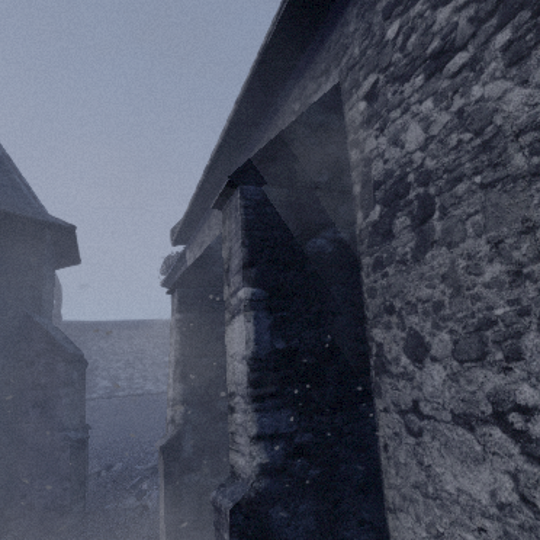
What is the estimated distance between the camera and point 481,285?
2751 millimetres

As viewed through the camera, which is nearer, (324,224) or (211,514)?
(324,224)

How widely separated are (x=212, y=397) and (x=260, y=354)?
4373 millimetres

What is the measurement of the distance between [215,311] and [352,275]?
170 inches

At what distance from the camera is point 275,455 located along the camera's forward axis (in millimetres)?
3560

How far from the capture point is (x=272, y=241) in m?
3.92

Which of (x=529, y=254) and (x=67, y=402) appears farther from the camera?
(x=67, y=402)

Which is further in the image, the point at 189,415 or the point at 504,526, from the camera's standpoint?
the point at 189,415

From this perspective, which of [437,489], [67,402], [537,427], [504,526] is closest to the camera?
[537,427]

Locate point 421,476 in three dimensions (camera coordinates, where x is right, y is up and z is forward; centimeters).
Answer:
(109, -146, 330)

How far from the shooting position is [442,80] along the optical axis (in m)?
3.08

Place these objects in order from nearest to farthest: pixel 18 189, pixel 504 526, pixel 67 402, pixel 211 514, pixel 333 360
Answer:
1. pixel 504 526
2. pixel 333 360
3. pixel 211 514
4. pixel 67 402
5. pixel 18 189

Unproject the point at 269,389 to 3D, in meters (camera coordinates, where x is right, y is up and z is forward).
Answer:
(0.01, -0.91, 3.65)

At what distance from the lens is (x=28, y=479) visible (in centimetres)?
1071

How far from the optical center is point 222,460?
24.9 feet

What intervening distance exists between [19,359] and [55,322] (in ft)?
102

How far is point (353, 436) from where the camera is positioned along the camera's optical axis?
3792 mm

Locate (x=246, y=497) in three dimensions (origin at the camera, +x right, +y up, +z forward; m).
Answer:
(-0.15, -1.61, 3.43)

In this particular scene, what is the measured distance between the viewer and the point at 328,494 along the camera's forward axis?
3.63 meters

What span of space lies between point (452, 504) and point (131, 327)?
1622 inches

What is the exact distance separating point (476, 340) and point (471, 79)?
165cm

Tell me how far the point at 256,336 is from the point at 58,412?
894cm

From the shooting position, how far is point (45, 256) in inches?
486
